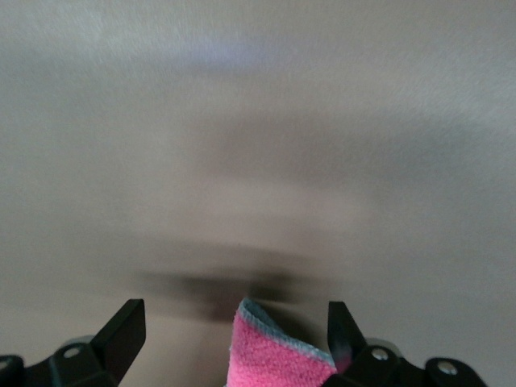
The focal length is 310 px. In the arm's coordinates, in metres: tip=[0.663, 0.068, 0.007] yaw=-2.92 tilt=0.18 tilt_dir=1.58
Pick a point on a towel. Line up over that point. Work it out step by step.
Towel: at (268, 358)
Where the gripper would land: (239, 308)
Gap right in the image ≈ 0.015 m
Gap up in the image ≈ -0.016 m
Image right, in the arm's axes = (cos(yaw), sin(yaw)) = (cos(-2.92), sin(-2.92)) = (-0.976, -0.220)
Image up, in the arm's axes = (-sin(yaw), cos(yaw)) = (0.220, -0.976)
Move = gap right × image right + gap up × image up = 0.015 × (-0.976, -0.220) + (-0.016) × (0.220, -0.976) = (-0.018, 0.012) m
Target = tip + move = (0.663, 0.068) + (-0.018, 0.012) = (0.645, 0.080) m
Distance to move = √((-0.018)² + 0.012²) = 0.022 m
Lined up before moving (within 0.02 m)? 0.022 ≥ 0.02, so no
